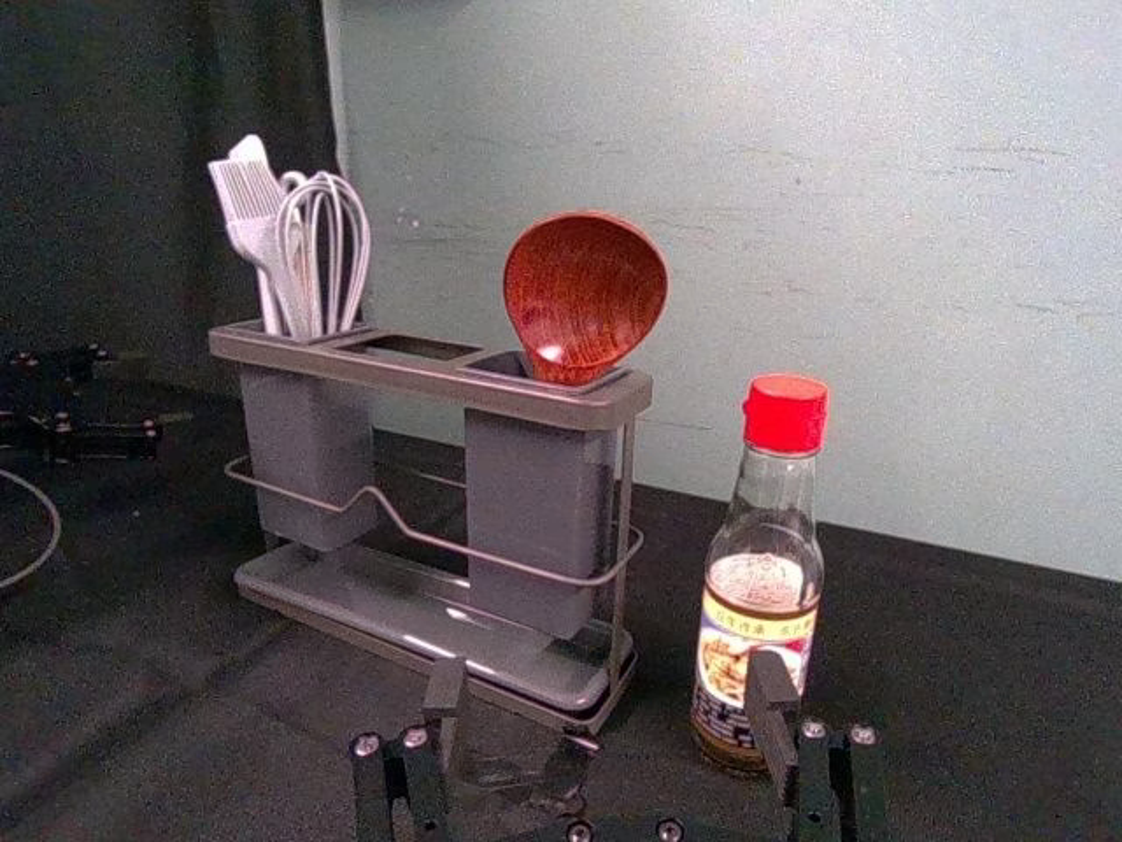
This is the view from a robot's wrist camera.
I'm wondering whether the red-brown spoon bowl is less wide than 5 cm.
=> No.
What does the cap measure across? (Unit: cm)
=> 2.6
Distance from the red-capped bottle near (761, 595) to the cap near (784, 407)? (Unit: cm)
=> 7.3
Guess how far the cap is from the lens. (Unit: cm)
=> 22.5
